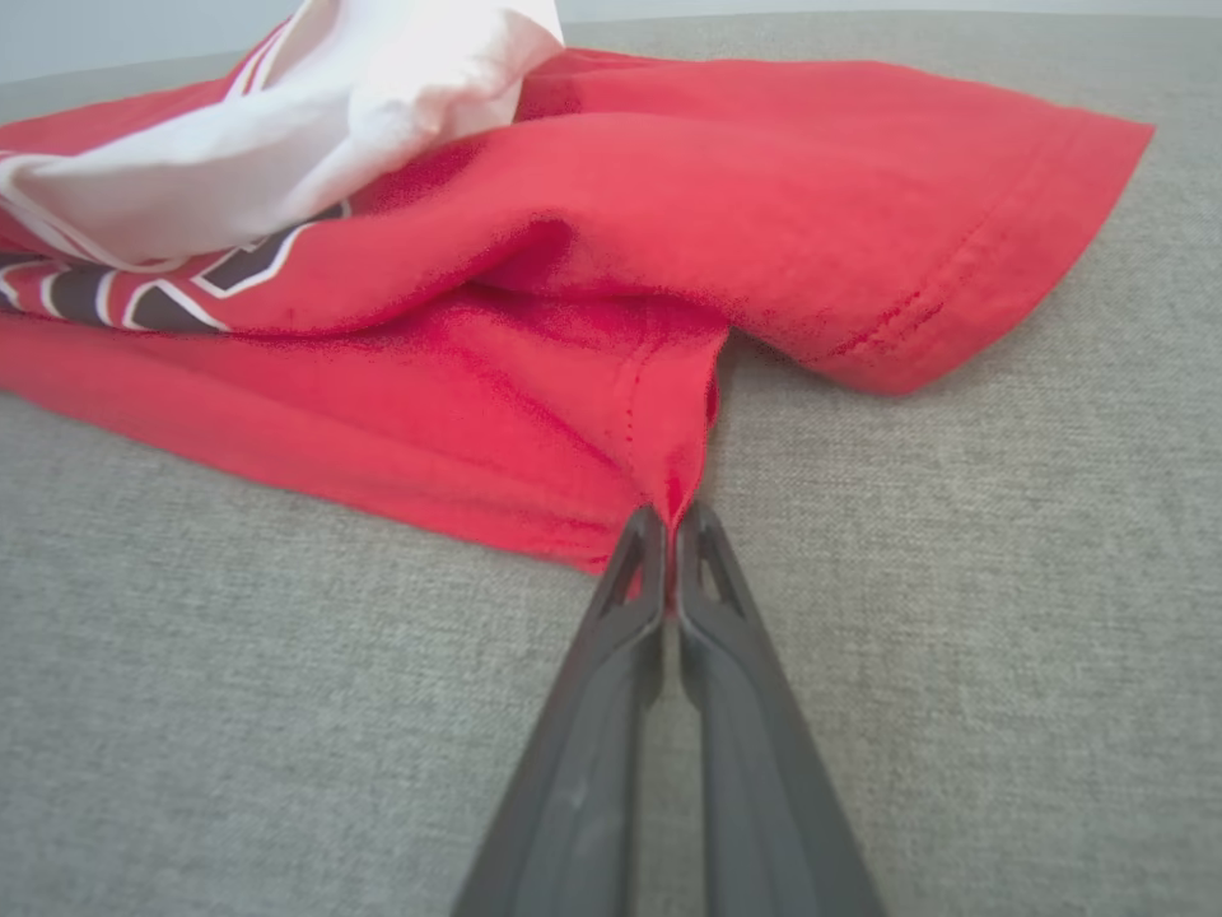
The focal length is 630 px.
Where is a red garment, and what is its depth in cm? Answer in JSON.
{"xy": [849, 208], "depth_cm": 10.9}
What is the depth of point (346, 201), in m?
0.134
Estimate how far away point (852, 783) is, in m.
0.083
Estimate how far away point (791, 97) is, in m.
0.149
